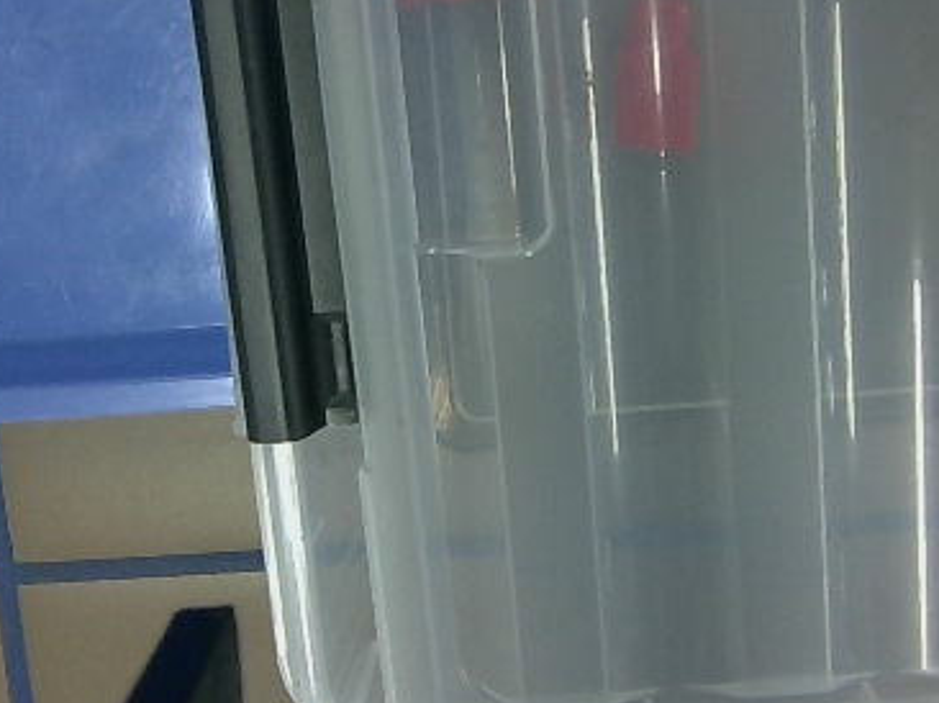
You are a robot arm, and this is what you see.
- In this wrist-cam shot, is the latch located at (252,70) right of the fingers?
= no
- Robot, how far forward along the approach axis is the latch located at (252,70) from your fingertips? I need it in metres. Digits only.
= 0.134
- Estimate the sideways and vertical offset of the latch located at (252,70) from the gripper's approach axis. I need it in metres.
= 0.073 left; 0.074 up
